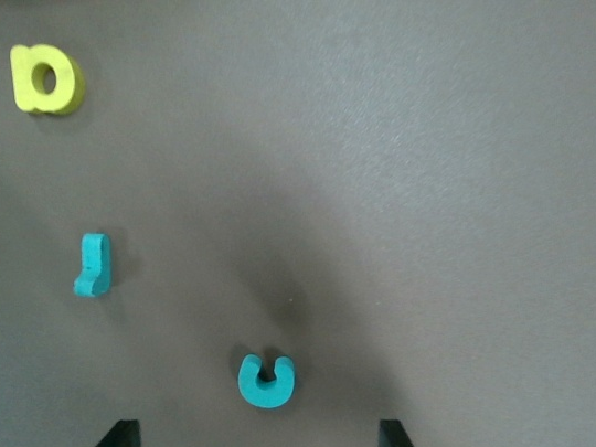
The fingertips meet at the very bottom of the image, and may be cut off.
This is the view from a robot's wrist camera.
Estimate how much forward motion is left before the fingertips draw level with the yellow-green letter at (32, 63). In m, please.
0.014
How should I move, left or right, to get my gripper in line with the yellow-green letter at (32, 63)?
left
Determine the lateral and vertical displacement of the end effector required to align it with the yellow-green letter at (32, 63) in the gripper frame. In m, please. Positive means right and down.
(-0.089, -0.142)
